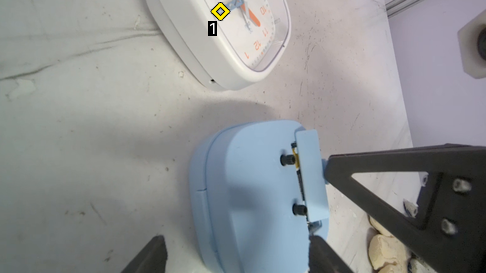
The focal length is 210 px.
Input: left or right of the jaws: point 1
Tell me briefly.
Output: Left for point 1.
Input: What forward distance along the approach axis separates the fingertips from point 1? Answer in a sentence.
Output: It's 7.8 centimeters.
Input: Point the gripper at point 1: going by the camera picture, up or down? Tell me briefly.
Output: Direction: up.
